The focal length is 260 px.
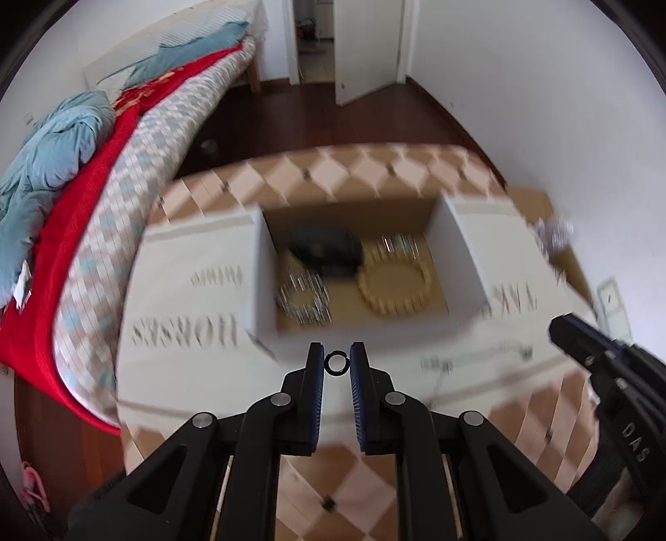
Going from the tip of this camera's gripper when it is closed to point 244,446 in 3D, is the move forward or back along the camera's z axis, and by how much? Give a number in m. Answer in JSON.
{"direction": "back", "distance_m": 0.080}

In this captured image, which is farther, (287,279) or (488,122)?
(488,122)

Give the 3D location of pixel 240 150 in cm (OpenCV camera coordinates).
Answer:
(-48.3, -67.0, 111.2)

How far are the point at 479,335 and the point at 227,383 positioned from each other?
252 mm

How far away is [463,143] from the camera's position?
1.148 meters

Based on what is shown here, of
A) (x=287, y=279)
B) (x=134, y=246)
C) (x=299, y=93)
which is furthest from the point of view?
(x=299, y=93)

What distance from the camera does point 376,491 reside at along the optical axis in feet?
0.540

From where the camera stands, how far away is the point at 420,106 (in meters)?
1.377

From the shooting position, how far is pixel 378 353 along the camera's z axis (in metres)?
0.224

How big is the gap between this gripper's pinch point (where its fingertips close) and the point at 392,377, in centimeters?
11.0

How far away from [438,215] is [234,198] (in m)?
0.260

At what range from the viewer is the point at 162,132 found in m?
0.444

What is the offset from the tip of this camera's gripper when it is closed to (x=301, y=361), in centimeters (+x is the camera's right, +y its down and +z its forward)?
(-3.1, 3.7, 9.1)

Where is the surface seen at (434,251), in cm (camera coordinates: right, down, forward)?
(10.7, -3.3, 26.2)

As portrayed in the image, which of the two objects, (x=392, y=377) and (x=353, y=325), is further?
(x=353, y=325)

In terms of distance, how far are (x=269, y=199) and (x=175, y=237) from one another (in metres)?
0.139

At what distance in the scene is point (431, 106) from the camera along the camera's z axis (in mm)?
1366

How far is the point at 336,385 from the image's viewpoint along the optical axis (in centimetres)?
21.2

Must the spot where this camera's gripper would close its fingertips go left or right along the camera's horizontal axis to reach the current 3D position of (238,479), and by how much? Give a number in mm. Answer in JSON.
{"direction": "left", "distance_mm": 21}

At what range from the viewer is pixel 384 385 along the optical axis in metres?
0.085

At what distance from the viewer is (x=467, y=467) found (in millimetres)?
45

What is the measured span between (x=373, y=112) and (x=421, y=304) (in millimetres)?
1497

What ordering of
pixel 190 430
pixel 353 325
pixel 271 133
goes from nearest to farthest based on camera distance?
pixel 190 430 → pixel 353 325 → pixel 271 133

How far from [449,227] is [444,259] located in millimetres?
35

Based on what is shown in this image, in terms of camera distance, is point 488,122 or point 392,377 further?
point 488,122

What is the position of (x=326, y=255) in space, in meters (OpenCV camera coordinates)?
(-0.008, -0.024, 0.229)

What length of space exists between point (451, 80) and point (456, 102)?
0.166 meters
